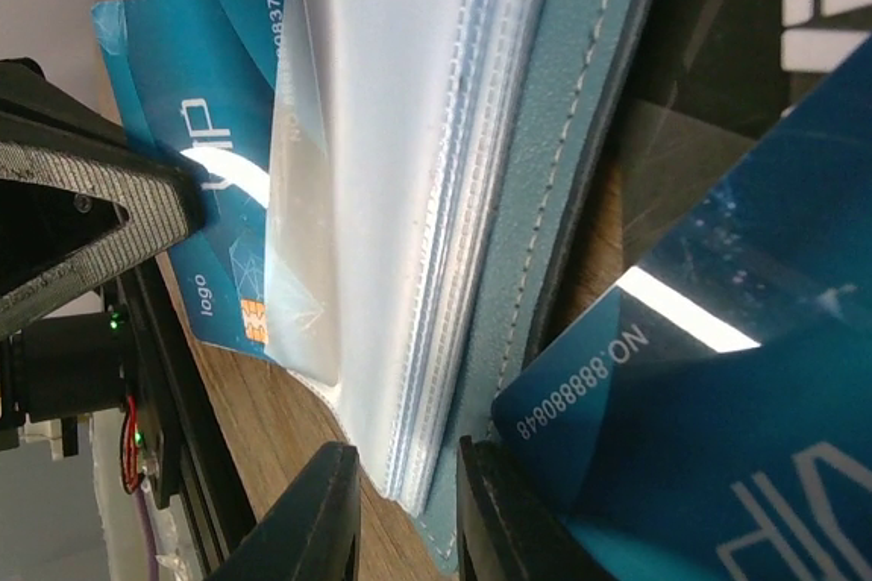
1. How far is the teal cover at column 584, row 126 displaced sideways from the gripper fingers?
Maybe 2.0 cm to the right.
